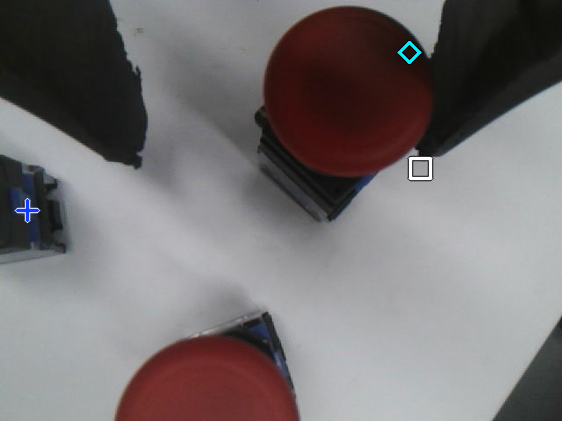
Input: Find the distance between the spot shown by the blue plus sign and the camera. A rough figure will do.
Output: That's 14 cm.
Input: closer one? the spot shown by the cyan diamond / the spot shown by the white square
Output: Closer: the spot shown by the cyan diamond
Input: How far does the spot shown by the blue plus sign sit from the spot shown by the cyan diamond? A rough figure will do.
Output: Looks like 12 cm.
